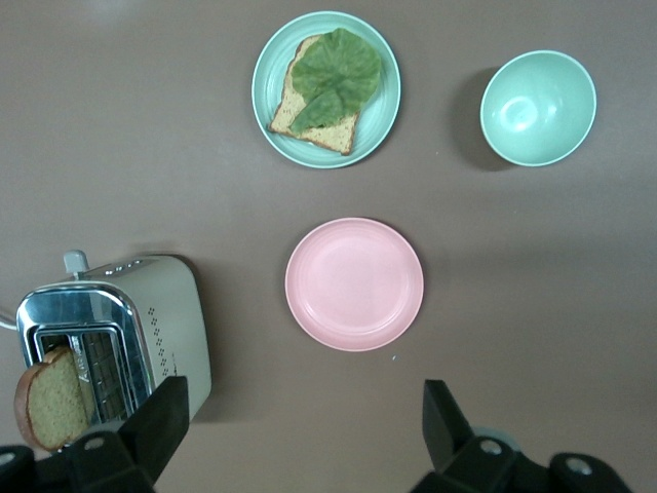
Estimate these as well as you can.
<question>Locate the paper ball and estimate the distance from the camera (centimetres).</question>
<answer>not in this picture</answer>
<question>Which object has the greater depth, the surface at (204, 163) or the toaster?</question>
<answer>surface at (204, 163)</answer>
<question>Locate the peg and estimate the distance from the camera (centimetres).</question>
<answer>not in this picture</answer>
